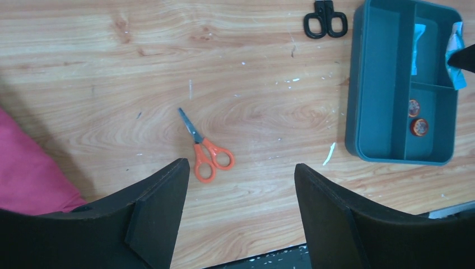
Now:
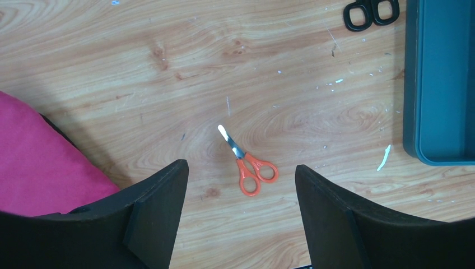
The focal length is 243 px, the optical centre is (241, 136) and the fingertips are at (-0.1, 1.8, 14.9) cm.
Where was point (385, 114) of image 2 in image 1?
[332, 115]
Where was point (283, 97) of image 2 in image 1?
[244, 88]
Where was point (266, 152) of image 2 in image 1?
[224, 139]
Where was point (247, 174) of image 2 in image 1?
[203, 160]
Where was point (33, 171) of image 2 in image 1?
out of view
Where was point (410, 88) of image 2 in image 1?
[353, 94]
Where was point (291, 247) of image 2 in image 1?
[241, 237]
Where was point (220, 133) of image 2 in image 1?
[180, 116]
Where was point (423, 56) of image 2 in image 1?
[364, 66]
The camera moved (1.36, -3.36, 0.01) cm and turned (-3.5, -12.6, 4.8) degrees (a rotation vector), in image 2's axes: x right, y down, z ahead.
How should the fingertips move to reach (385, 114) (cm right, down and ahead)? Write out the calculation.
Same point in image 1: (332, 115)
Lens distortion: small
Without the rotation = (332, 115) rotated by (3.5, 12.6, -4.8) degrees = (398, 86)
Shift in y = 86 - 114 = -28 px
Pixels from centre = 86 - 136 = -50 px
Depth = (focal length * move down - pixels from centre * move ahead) / shift = (243 * (-3.36) - (-50) * 0.01) / (-28) = (-816.48 - (-0.5)) / (-28) = -815.98 / (-28) = 29.1 cm
Right of the camera ≈ 17.4 cm
Down from the camera ≈ -2.7 cm
From the fingertips = (right, down, depth) - fingertips = (17.4, -2.7, 29.1) - (-0.1, 1.8, 14.9) = (17.5, -4.5, 14.2) cm
Is that point where the fingertips would close? no
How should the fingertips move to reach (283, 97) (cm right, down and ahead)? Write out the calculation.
Same point in image 1: (244, 88)
Lens distortion: small
Without the rotation = (244, 88) rotated by (3.5, 12.6, -4.8) degrees = (294, 68)
Shift in y = 68 - 97 = -29 px
Pixels from centre = 68 - 136 = -68 px
Depth = (focal length * move down - pixels from centre * move ahead) / shift = (243 * (-3.36) - (-68) * 0.01) / (-29) = (-816.48 - (-0.68)) / (-29) = -815.8 / (-29) = 28.1 cm
Right of the camera = (x - centre x) * depth / focal length = (283 - 241) * 28.1 / 243 = 4.9 cm
Down from the camera = (y - centre y) * depth / focal length = (97 - 136) * 28.1 / 243 = -4.5 cm
From the fingertips = (right, down, depth) - fingertips = (4.9, -4.5, 28.1) - (-0.1, 1.8, 14.9) = (5.0, -6.3, 13.2) cm
Is that point where the fingertips would close? no
